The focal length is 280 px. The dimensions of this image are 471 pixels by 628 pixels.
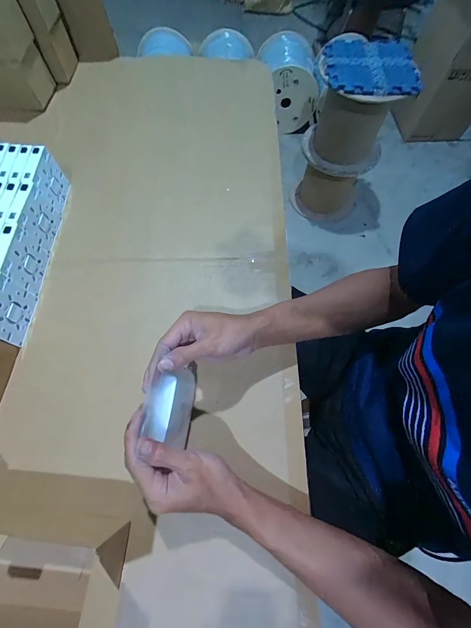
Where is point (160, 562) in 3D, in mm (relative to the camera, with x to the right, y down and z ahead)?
(-91, 304, 342)

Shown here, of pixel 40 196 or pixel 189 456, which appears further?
pixel 40 196

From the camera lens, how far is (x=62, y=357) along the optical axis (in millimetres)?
440

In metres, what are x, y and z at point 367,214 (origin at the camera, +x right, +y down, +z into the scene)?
(0.743, -0.558, 1.576)

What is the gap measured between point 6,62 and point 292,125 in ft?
5.304

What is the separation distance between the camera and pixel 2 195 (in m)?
0.453

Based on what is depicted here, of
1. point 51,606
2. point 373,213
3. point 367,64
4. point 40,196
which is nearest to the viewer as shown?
point 51,606

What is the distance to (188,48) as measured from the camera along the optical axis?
1.571m

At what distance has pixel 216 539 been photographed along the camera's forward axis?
0.345m

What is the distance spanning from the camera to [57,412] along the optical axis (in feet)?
1.335

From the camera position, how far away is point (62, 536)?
34.1 cm

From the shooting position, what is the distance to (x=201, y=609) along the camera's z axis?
13.11 inches

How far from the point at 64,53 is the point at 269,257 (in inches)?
27.73

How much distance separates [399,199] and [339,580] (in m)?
1.869

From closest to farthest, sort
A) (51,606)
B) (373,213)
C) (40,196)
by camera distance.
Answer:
(51,606), (40,196), (373,213)

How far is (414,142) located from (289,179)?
32.20 inches

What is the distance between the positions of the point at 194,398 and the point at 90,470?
16.5cm

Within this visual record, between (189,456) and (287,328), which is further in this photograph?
(287,328)

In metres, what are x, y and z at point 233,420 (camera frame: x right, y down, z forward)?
(-0.002, 0.153, 0.405)

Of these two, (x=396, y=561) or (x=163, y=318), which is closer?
(x=396, y=561)

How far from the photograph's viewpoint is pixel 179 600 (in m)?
0.335

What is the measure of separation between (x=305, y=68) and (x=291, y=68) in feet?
0.473

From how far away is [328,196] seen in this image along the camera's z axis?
1.734m
